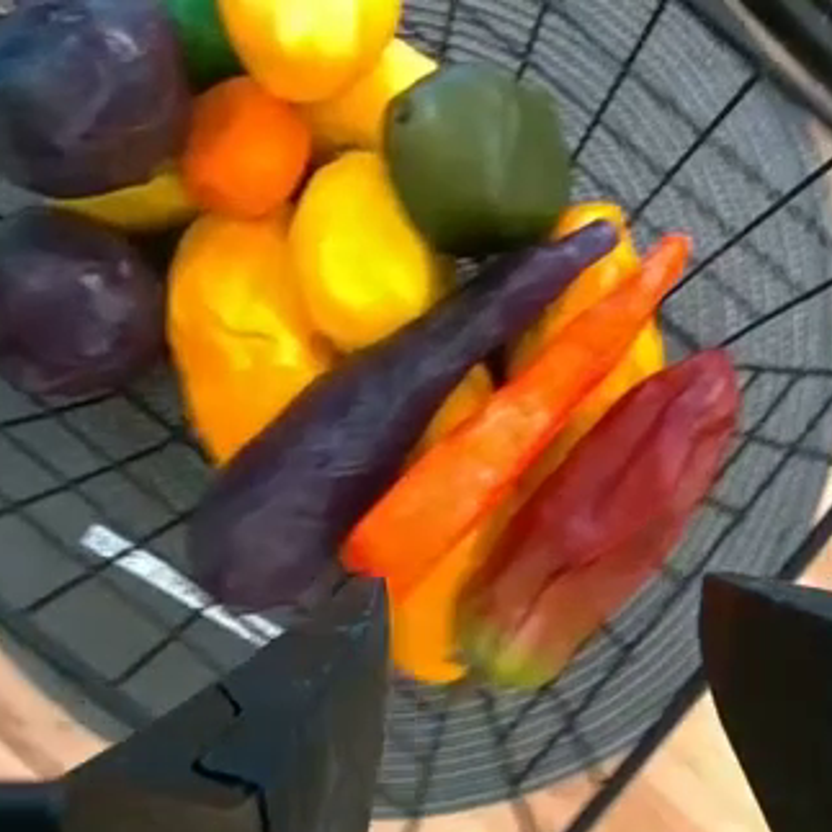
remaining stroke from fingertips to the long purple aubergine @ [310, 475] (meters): 0.13
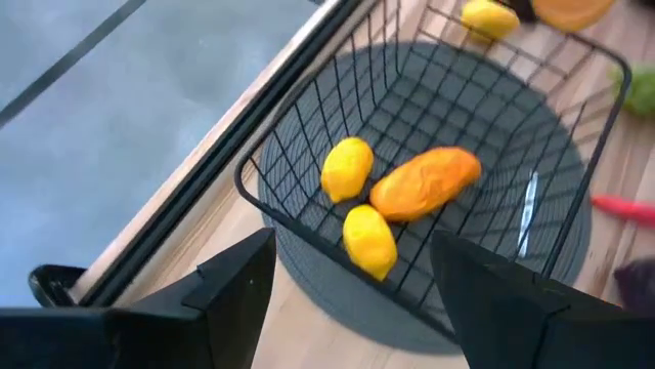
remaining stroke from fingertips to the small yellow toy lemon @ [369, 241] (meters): 0.17
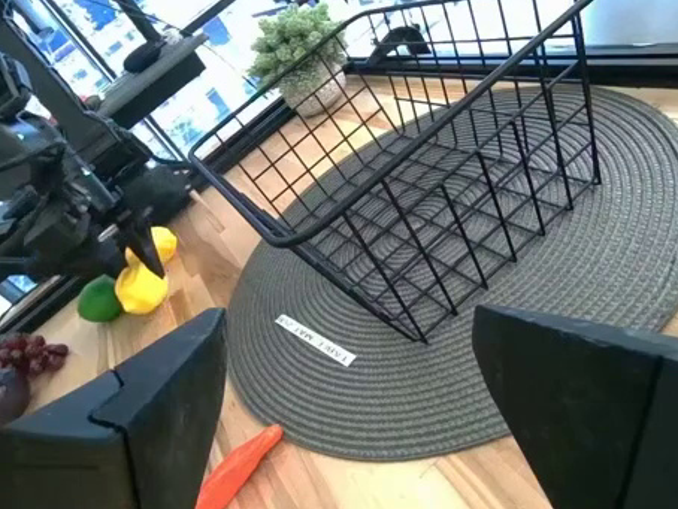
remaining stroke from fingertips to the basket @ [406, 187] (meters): 0.33
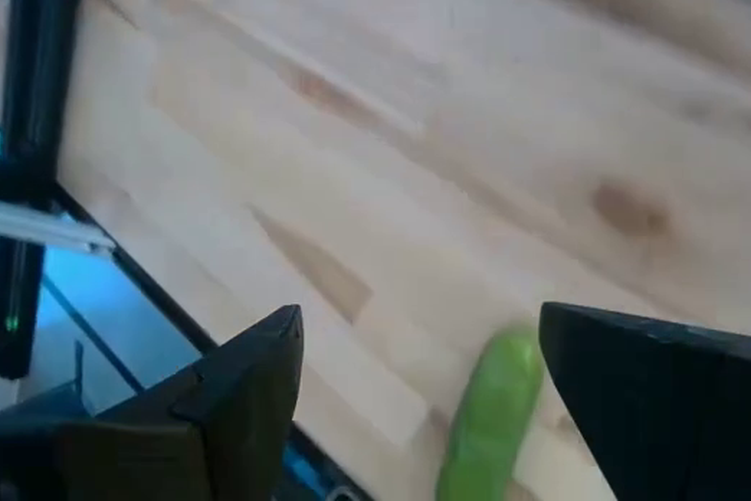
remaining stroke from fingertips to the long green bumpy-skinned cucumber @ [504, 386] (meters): 0.09
